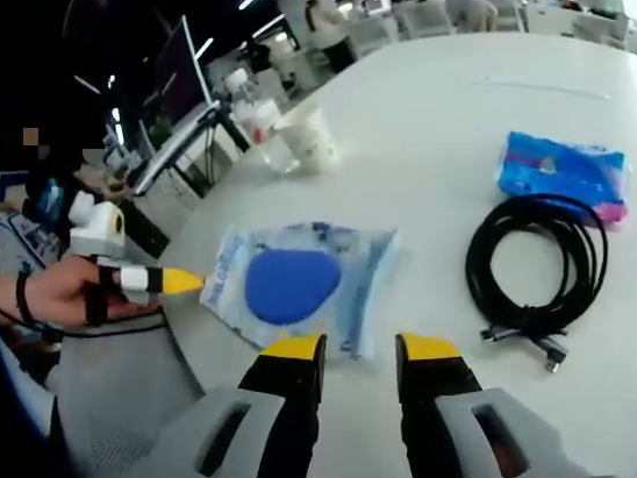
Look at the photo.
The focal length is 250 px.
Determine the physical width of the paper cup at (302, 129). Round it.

roughly 5 cm

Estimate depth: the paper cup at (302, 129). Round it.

Around 28 cm.

